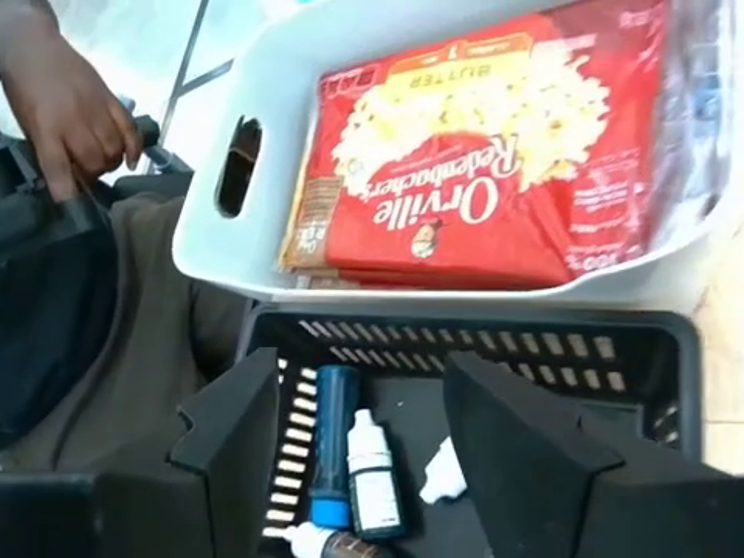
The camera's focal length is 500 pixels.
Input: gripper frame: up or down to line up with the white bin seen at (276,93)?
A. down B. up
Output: B
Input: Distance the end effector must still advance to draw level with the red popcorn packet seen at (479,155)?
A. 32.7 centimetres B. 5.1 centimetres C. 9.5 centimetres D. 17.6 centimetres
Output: C
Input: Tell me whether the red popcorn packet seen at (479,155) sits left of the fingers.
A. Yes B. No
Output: B
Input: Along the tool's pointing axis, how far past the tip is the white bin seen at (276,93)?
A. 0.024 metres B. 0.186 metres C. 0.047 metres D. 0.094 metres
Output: B
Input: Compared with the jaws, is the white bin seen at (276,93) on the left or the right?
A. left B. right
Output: A
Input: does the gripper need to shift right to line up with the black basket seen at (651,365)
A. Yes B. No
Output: A
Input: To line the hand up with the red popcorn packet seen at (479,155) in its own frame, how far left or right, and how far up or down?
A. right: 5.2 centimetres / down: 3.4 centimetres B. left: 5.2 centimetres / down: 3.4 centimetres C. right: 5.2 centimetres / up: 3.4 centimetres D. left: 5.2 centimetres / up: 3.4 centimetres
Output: C
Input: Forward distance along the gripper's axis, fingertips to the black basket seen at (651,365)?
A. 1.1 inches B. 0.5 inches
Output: A
